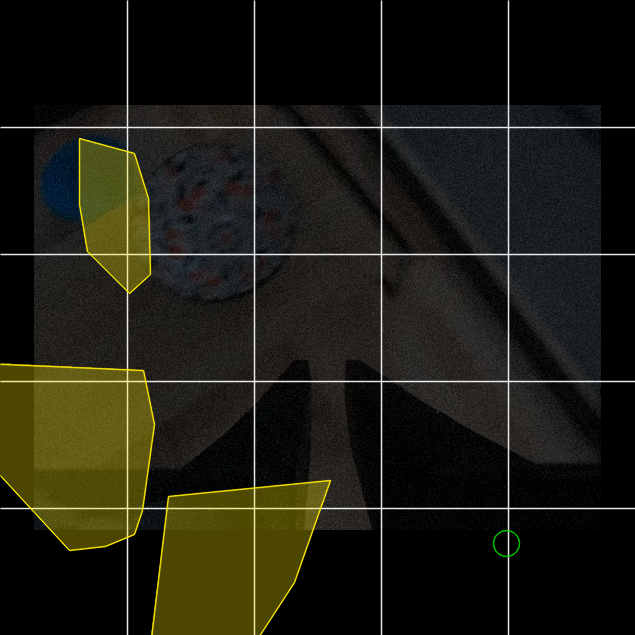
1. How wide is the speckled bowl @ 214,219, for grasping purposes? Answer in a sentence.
I'd estimate 11.9 cm.
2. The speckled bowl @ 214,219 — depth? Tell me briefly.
Looks like 34.3 cm.
